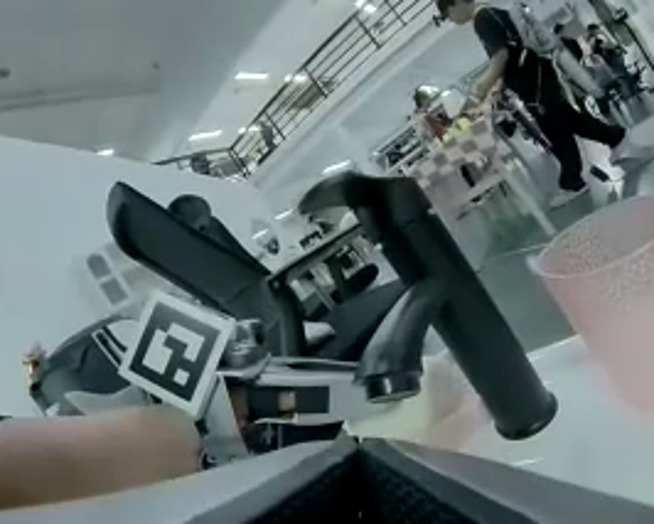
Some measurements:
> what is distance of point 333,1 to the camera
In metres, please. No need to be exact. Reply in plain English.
The camera sees point 333,1 at a depth of 6.15 m.
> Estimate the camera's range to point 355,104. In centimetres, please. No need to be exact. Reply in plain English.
The camera sees point 355,104 at a depth of 647 cm.
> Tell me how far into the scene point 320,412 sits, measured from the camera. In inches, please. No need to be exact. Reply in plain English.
From where the picture was taken, point 320,412 is about 10 in away.
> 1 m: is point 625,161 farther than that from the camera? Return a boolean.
true
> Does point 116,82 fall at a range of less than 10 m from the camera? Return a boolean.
true
